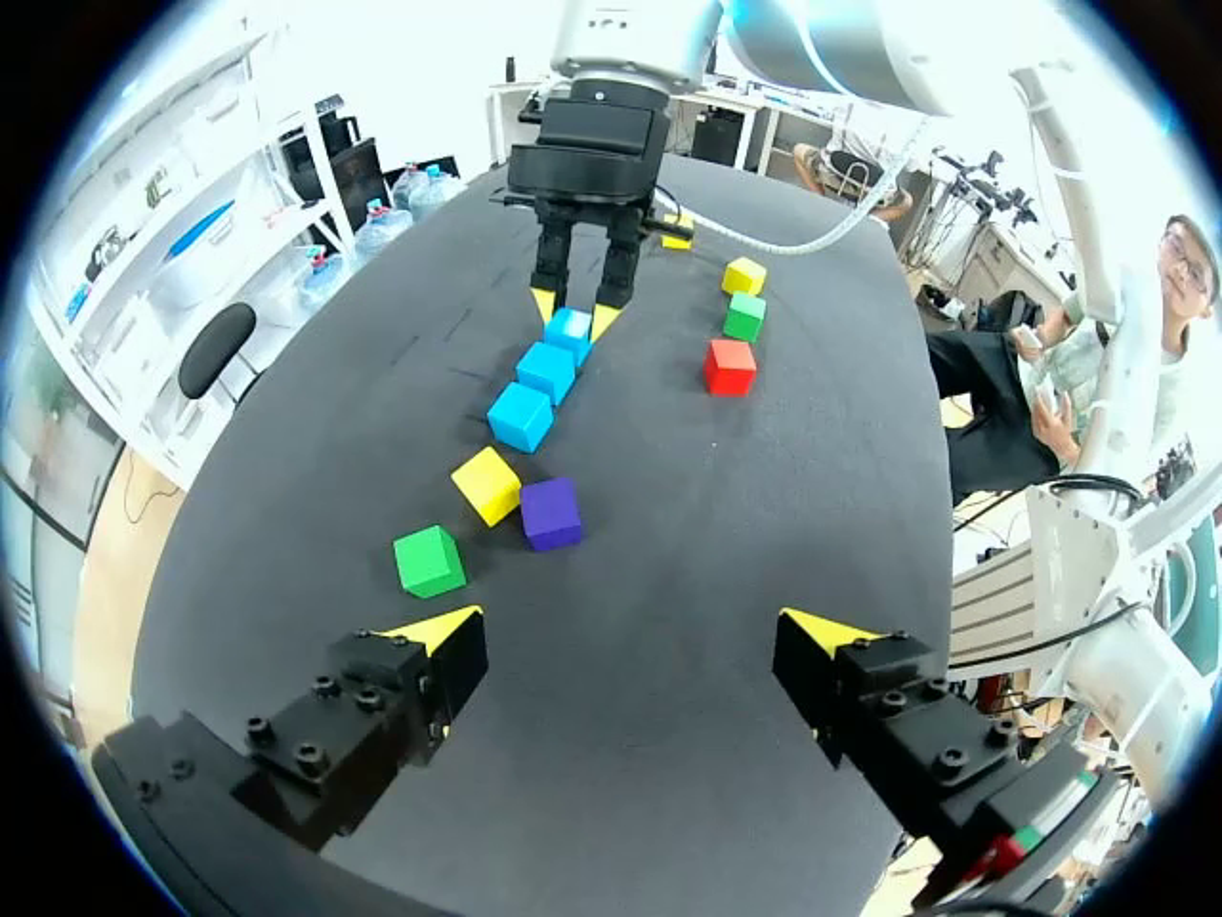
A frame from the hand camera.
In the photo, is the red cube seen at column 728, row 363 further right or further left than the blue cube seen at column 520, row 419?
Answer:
right
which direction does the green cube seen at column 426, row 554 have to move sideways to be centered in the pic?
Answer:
right
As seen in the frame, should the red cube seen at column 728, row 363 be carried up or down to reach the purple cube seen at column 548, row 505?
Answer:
down
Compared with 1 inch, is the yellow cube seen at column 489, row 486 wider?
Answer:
Yep
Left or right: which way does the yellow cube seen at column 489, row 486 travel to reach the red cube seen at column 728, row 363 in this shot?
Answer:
right
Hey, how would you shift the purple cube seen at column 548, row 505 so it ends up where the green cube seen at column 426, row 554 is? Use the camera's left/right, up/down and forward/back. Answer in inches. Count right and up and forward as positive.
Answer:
-3, -1, -1
